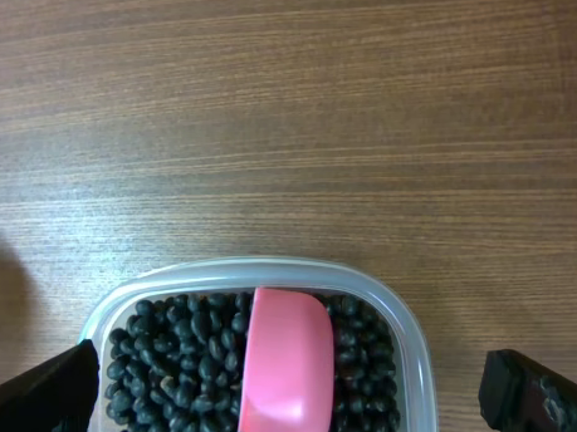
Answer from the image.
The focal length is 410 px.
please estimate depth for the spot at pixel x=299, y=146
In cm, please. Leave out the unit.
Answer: 25.8
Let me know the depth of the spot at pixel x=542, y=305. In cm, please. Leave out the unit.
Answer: 21.3
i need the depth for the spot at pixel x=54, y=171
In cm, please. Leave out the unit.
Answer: 30.1
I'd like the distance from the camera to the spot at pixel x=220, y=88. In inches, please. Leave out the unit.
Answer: 10.9
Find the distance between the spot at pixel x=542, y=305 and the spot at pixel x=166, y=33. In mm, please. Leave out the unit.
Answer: 298
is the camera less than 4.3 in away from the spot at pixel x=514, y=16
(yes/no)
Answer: no
